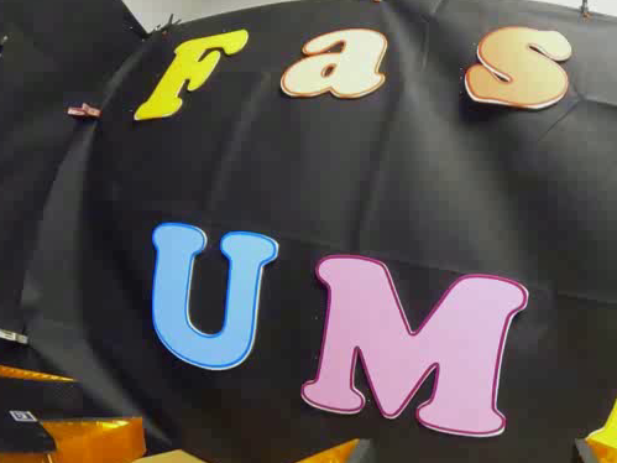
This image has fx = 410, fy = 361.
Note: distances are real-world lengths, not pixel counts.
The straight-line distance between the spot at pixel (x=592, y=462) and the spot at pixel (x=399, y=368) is 565 millimetres.
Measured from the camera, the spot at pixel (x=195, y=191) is 858 millimetres away.
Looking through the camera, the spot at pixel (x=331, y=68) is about 824 millimetres away.
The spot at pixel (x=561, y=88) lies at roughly 594 millimetres from the camera.
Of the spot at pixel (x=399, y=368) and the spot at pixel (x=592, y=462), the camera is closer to the spot at pixel (x=592, y=462).
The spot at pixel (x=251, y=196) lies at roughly 797 millimetres from the camera.
